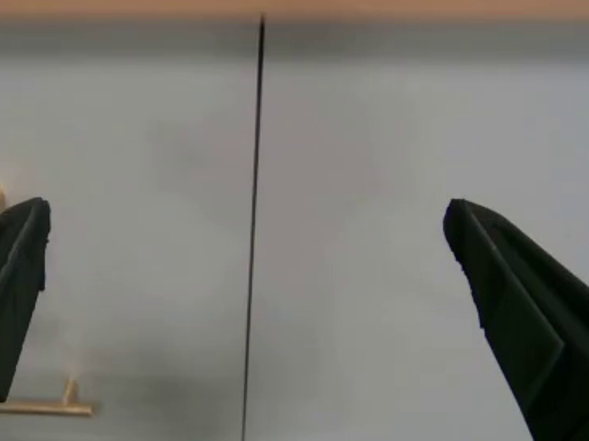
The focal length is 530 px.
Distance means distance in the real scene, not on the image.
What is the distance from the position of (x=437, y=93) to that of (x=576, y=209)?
14.8cm

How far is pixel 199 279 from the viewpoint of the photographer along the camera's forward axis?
39.4cm

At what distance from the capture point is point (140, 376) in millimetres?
496

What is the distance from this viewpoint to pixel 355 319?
0.455 m

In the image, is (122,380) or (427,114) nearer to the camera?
(427,114)

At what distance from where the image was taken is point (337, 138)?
0.310 meters

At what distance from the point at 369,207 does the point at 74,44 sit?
20.6 centimetres

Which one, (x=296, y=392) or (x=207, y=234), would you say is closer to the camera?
(x=207, y=234)

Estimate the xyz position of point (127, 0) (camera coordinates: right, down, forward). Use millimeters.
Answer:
(-71, -94, 215)

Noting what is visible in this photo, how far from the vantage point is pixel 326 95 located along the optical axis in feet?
0.938

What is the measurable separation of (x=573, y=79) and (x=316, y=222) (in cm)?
16.2

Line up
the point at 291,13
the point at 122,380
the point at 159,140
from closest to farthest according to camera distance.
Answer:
the point at 291,13 → the point at 159,140 → the point at 122,380

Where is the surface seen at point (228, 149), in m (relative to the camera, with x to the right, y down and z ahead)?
(-0.039, -0.041, 0.306)

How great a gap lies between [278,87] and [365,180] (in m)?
0.090

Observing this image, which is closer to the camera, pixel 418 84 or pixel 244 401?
pixel 418 84

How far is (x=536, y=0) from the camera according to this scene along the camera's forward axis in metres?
0.238

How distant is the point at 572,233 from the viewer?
390mm

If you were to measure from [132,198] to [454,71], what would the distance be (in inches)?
7.81

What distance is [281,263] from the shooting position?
390 mm

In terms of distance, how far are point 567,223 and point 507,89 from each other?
13.3cm

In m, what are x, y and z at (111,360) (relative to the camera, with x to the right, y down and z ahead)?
(-0.171, 0.131, 0.470)

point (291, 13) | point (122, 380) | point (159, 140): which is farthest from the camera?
point (122, 380)

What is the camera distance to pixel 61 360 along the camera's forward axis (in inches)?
18.11
